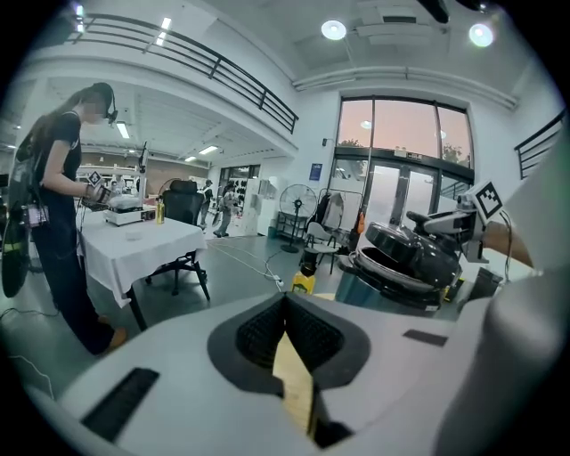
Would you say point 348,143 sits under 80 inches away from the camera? no
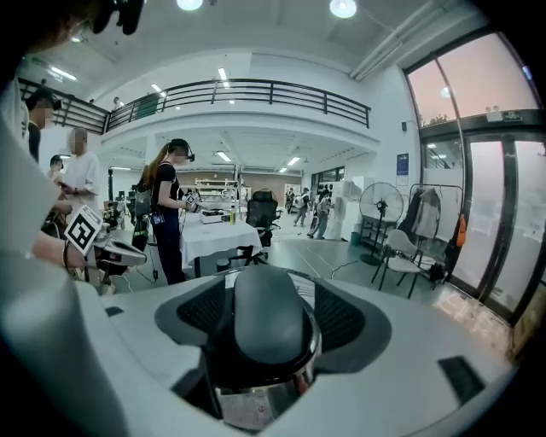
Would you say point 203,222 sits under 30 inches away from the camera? no
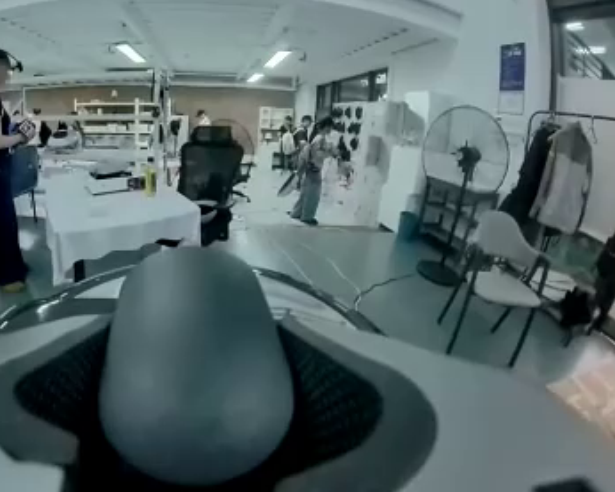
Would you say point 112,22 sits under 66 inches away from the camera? no
